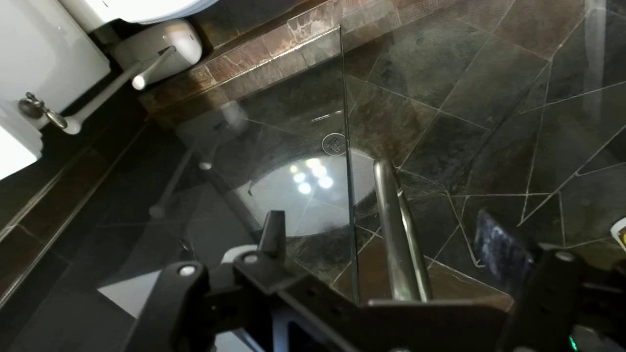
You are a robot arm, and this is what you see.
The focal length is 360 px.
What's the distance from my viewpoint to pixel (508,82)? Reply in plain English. The scene depth at pixel (508,82) is 1.268 m.
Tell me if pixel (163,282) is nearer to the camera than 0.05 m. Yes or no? No
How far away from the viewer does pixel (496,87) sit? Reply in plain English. The image puts pixel (496,87) at a depth of 1.278 m.
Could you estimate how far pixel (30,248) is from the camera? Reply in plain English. Looking through the camera, pixel (30,248) is about 0.770 m away.
